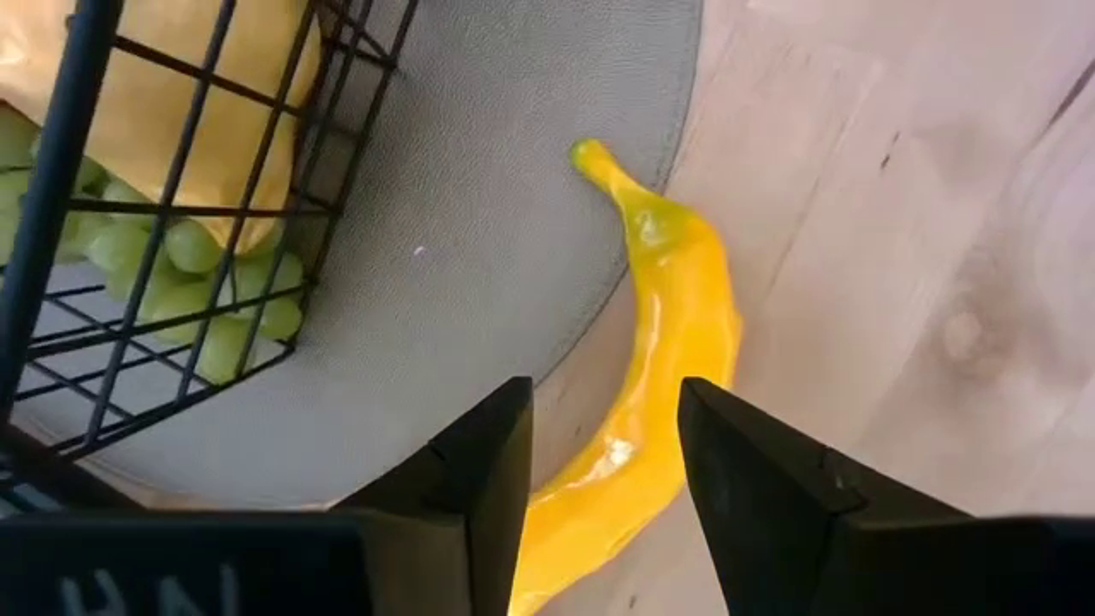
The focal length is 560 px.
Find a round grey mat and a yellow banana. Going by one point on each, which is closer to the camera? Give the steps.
Round grey mat: pixel (464, 225), depth: about 19.9 cm
Yellow banana: pixel (659, 325), depth: about 16.2 cm
Depths: 16.2 < 19.9
Closer to the camera: yellow banana
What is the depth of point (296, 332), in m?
0.212
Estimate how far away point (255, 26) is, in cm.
13.8
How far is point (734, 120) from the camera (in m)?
0.180
